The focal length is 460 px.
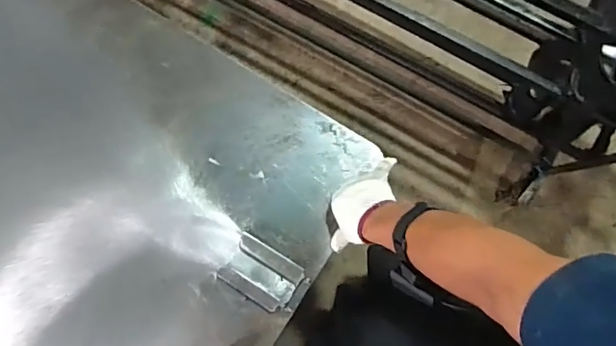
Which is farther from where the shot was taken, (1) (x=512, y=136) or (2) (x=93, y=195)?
(1) (x=512, y=136)

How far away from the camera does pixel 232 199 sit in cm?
76.4

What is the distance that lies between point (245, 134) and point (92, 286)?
373mm

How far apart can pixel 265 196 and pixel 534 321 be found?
1.658ft

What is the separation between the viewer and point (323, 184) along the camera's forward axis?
761 mm

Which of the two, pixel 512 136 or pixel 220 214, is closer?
pixel 220 214

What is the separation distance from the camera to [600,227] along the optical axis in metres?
1.494

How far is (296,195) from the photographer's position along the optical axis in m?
0.764

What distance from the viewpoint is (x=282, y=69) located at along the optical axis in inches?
59.92

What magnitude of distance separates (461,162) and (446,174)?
57 millimetres

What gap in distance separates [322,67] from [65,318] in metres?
1.066

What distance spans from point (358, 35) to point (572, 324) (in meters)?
1.345

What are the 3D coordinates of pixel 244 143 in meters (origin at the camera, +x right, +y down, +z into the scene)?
(-0.109, -0.049, 0.781)

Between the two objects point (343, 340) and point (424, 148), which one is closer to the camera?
point (343, 340)

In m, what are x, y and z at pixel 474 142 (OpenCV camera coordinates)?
(0.520, -0.094, 1.485)

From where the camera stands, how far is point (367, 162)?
0.765 m

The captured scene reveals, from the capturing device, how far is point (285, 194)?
76.6 centimetres

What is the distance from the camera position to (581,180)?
148.3 cm

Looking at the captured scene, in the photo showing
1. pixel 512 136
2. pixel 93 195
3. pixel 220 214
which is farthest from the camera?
pixel 512 136

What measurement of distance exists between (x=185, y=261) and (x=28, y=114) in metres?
0.592

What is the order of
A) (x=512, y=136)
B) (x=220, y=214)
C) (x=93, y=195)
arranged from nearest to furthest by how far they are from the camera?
(x=220, y=214) → (x=93, y=195) → (x=512, y=136)

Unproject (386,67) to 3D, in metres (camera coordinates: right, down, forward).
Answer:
(0.248, -0.336, 1.520)

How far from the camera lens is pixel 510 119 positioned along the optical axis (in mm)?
1131
